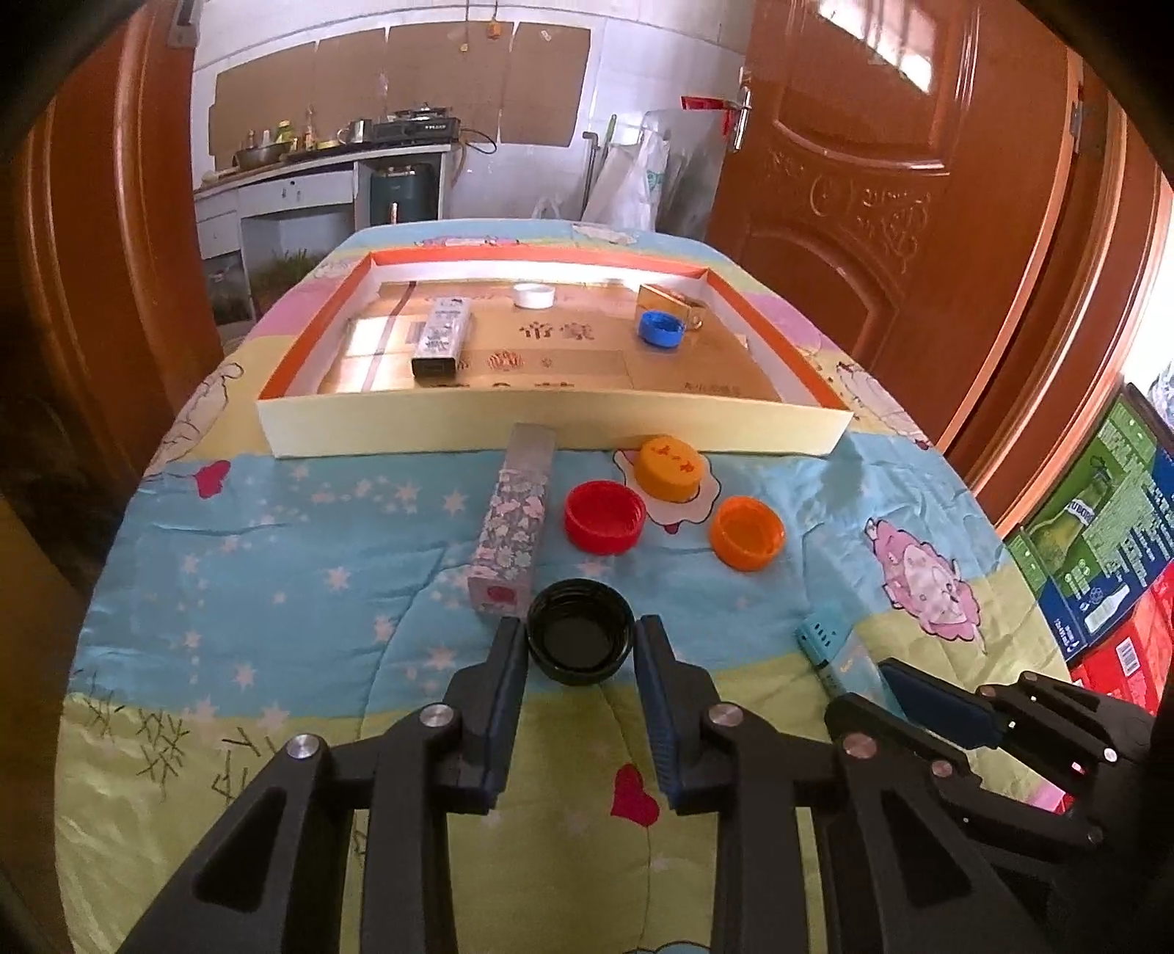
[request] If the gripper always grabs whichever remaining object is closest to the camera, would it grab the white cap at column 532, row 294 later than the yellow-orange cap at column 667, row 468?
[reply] yes
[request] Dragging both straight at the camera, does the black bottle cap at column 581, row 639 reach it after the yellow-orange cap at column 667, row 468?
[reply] no
